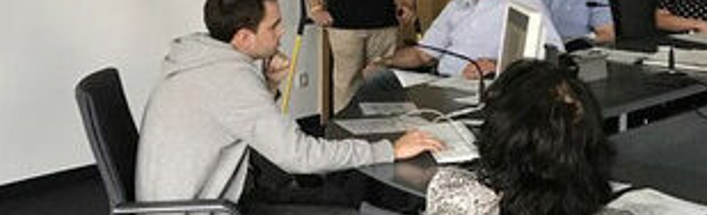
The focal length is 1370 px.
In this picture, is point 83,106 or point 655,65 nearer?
point 83,106

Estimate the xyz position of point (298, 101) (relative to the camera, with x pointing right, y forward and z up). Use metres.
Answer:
(-0.28, 7.11, 0.03)

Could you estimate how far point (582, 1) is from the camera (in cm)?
534

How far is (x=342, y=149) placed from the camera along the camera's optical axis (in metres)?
3.16

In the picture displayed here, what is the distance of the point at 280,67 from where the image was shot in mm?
3831

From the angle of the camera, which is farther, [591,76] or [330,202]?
[591,76]

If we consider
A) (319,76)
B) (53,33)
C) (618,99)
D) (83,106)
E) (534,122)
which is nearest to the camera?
(534,122)

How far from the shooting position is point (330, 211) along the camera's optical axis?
334cm

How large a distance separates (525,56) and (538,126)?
1.14 m

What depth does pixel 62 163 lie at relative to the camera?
5853mm

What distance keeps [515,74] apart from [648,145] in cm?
168

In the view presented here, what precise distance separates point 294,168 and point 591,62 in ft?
5.36

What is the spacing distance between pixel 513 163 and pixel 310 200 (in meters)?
1.24

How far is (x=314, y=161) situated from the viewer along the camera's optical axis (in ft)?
10.3

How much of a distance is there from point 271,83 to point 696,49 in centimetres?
191

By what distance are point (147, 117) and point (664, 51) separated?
2218 mm

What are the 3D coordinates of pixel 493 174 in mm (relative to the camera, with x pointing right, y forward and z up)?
(252, 2522, -122)

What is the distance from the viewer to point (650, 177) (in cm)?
316

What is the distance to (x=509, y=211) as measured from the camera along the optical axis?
2.49 meters

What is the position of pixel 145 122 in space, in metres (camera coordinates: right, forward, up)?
(-0.50, 3.29, -0.04)

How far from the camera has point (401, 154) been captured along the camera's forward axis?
321 cm

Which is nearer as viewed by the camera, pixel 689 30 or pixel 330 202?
pixel 330 202

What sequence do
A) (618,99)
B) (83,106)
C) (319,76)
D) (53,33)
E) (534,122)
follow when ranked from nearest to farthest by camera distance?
(534,122) → (83,106) → (618,99) → (53,33) → (319,76)
